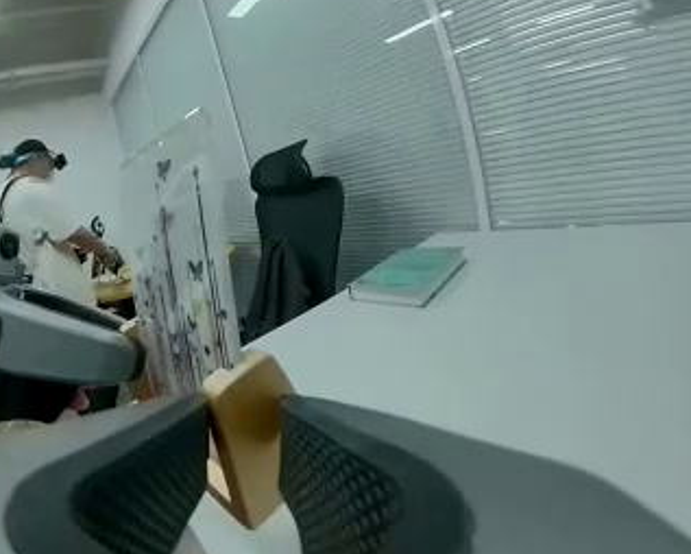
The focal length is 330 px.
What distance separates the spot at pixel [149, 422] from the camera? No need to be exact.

~3 in

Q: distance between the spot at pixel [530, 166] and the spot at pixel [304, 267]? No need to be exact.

~31 in

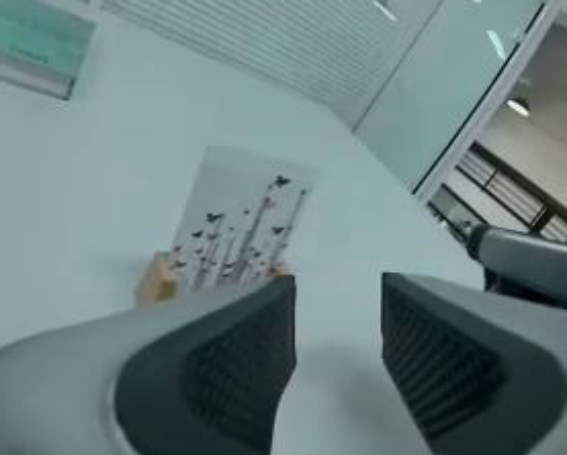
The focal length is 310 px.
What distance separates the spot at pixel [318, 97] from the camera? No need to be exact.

~43 in

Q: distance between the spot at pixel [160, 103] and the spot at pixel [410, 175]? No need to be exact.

~69 in

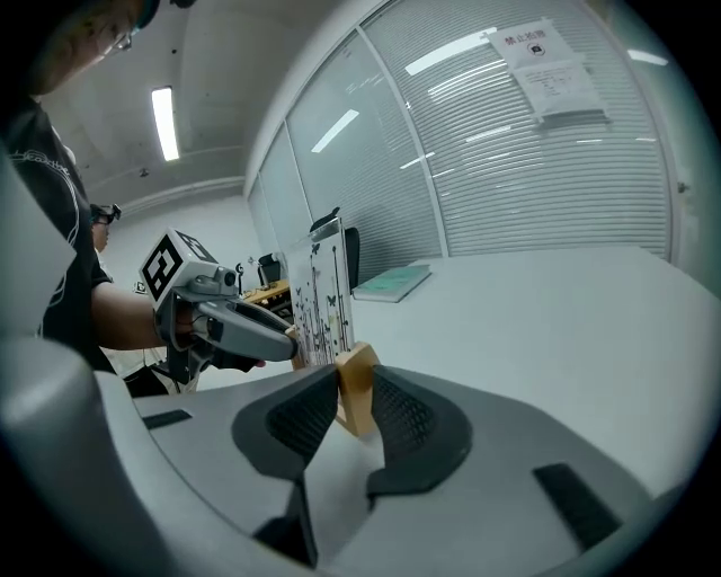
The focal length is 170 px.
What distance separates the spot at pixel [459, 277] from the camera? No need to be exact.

~19 in

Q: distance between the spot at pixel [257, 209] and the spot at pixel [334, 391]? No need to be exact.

~136 in

